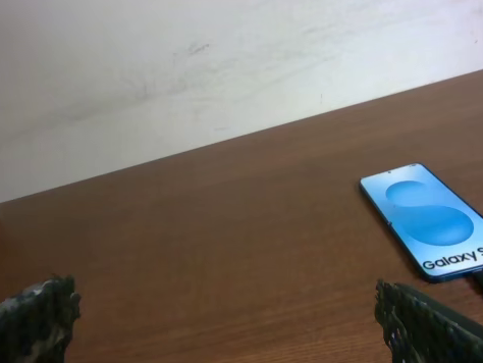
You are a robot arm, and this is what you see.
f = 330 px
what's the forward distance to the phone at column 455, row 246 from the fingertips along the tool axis roughly 155 mm
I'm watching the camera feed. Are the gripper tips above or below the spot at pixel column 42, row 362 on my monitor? above
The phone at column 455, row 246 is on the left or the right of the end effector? right
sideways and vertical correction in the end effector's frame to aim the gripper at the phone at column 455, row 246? right: 188 mm, then down: 100 mm
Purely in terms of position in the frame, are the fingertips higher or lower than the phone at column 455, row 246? lower
